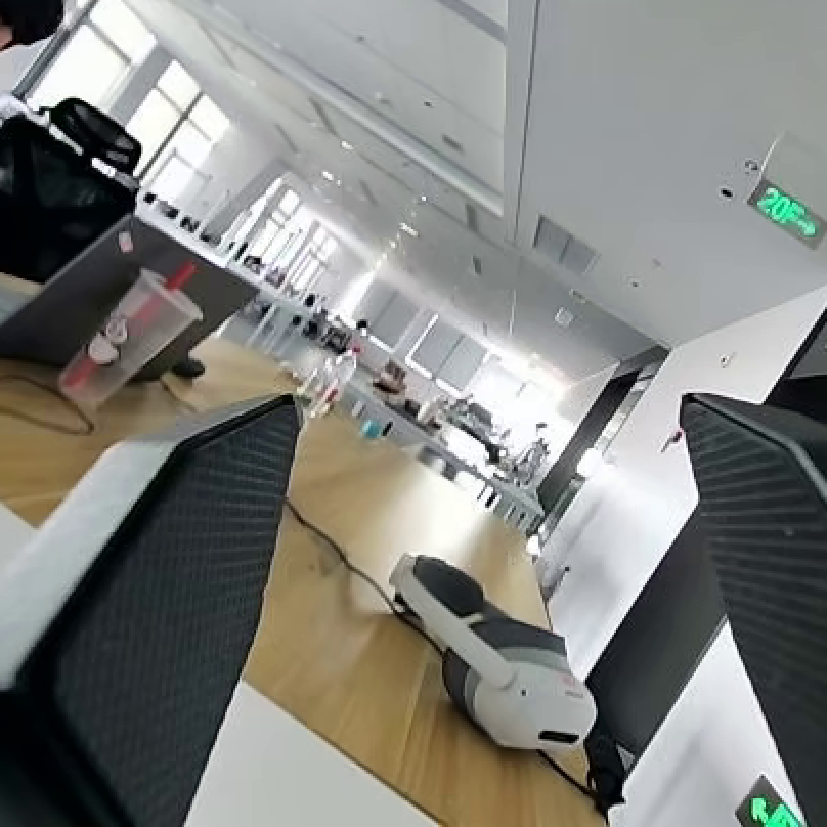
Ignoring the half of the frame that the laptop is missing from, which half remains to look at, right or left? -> Left
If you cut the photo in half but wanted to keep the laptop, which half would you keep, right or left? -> Left
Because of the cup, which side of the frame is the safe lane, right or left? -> Right
